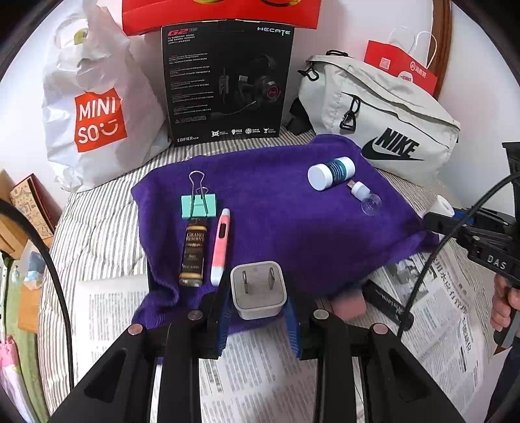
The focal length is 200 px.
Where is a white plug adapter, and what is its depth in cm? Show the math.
Pixel: (258, 290)
Edge pixels: (232, 294), (284, 286)
Apparent size = √((284 − 232)² + (294 − 286)²) = 53 px
Physical size ≈ 2.7 cm
Depth = focal length × physical size ÷ apparent size = 200 × 2.7 ÷ 53 = 10.2 cm
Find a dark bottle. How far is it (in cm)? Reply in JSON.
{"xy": [193, 255], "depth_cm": 18.9}
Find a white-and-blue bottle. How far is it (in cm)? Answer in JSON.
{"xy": [330, 172], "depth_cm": 25.2}
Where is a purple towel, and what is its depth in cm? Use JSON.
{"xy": [276, 208], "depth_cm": 24.7}
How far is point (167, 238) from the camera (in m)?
0.198
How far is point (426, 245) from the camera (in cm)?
21.0
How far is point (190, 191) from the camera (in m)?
0.249
